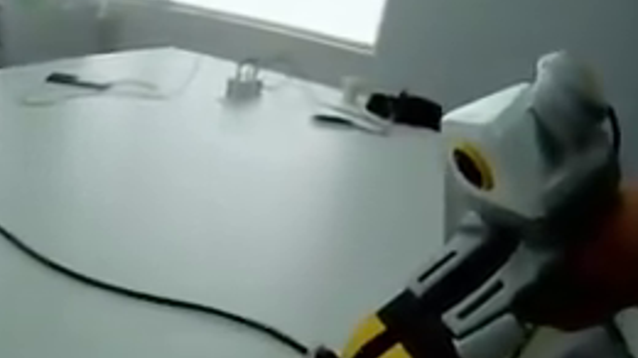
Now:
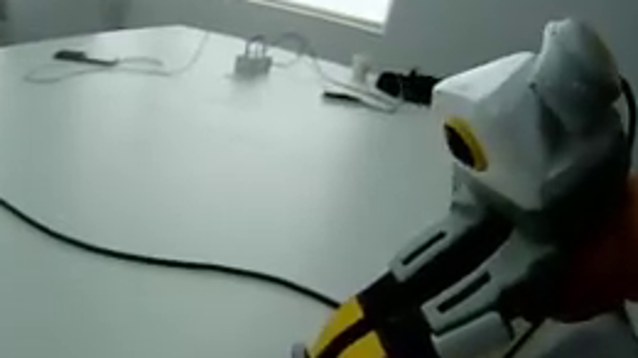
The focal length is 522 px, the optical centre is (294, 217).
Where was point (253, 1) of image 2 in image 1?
[244, 23]
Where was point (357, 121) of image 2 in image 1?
[348, 143]
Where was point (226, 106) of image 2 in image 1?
[219, 130]
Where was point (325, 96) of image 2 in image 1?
[316, 119]
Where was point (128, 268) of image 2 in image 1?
[126, 294]
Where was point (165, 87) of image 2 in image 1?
[158, 110]
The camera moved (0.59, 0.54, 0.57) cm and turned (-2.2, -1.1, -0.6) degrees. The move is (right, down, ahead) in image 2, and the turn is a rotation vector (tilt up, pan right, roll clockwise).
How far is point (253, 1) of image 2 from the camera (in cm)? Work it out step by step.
Same point in image 1: (244, 23)
Lens distortion: too large to triangulate
Estimated depth ≈ 245.4 cm
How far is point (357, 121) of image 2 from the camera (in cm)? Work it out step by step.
Same point in image 1: (348, 143)
Lens distortion: small
Corrected for the turn = (348, 143) rotated by (2.2, 1.1, 0.6) degrees = (359, 123)
Shift in x = 359 - 357 = 2 px, too small to triangulate
Estimated depth ≈ 124.3 cm
